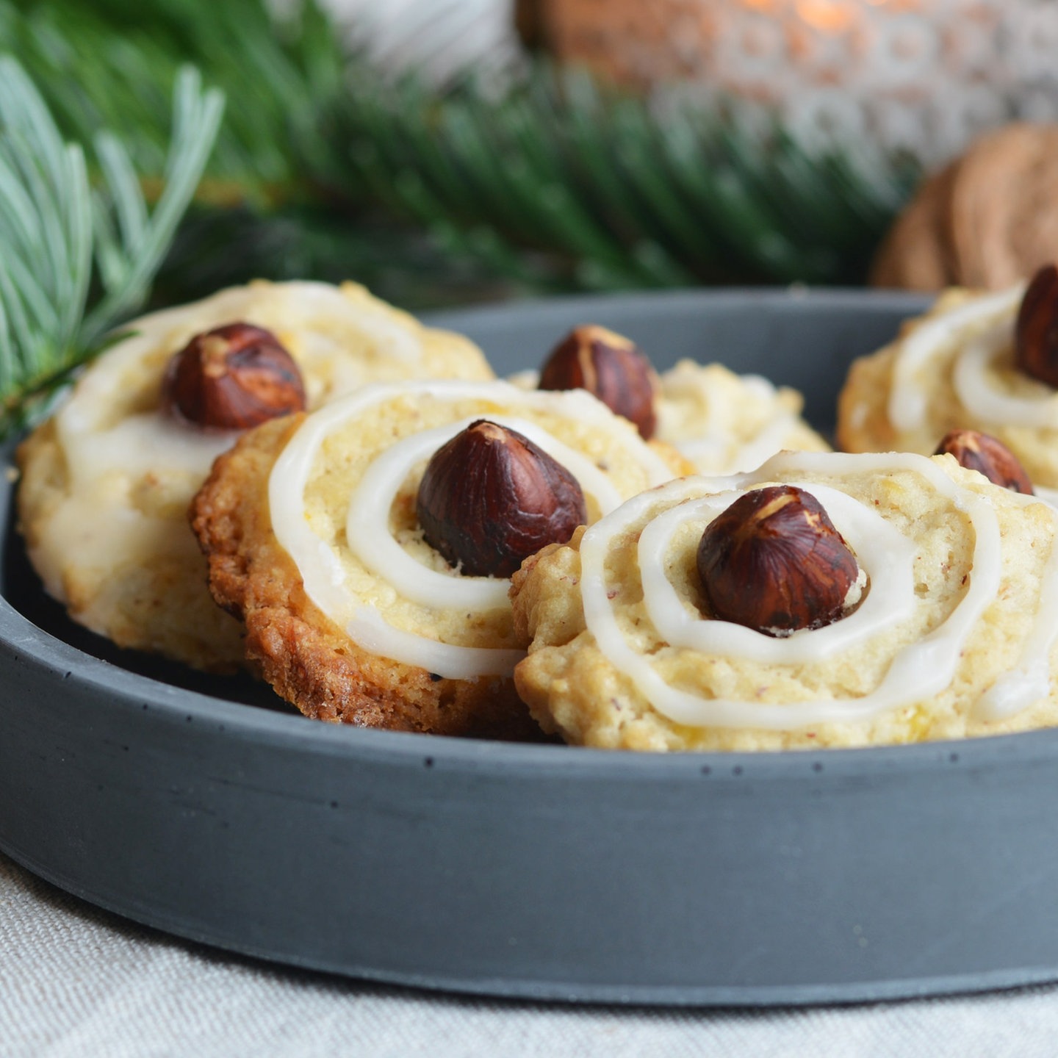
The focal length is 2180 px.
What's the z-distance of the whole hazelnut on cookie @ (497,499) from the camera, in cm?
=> Around 19.3 cm
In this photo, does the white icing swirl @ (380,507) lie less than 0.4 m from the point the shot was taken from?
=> Yes
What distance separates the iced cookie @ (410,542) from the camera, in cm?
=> Around 20.1 cm
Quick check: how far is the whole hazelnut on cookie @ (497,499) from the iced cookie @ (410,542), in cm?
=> Around 1.3 cm
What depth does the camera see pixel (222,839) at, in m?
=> Around 0.176 m
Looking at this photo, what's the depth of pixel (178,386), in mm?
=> Around 220 mm
